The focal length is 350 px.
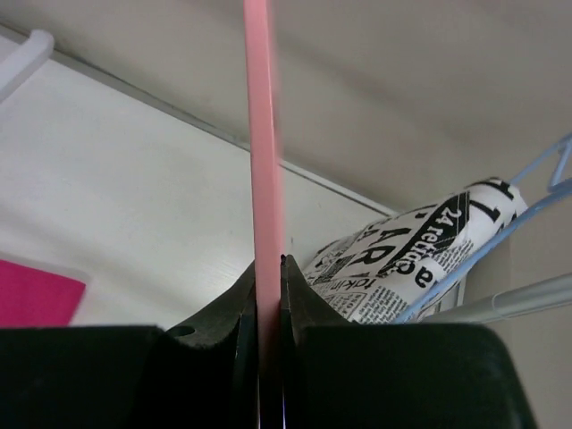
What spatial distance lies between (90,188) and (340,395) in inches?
23.02

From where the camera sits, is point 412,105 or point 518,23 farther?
point 412,105

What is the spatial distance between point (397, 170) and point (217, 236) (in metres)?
0.306

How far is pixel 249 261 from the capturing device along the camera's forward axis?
1.788ft

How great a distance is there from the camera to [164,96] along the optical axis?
0.608m

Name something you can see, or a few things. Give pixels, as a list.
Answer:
- salmon-pink plastic hanger (261, 134)

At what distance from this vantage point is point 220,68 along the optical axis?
514mm

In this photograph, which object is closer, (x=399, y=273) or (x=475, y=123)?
(x=399, y=273)

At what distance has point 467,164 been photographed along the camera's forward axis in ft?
1.677

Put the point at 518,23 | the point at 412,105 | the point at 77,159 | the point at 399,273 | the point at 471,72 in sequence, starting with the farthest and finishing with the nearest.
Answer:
the point at 77,159, the point at 412,105, the point at 471,72, the point at 518,23, the point at 399,273

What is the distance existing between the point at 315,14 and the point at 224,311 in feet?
1.324

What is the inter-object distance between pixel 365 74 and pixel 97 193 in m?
0.417

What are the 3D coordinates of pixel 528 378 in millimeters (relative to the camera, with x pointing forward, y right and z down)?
(430, 297, 199)

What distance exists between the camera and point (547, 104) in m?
0.394

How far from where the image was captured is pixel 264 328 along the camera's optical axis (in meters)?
0.091

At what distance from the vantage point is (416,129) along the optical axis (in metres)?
0.491

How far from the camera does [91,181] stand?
532mm

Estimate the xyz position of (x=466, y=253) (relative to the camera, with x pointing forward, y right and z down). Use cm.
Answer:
(27.8, 14.2, 2.9)
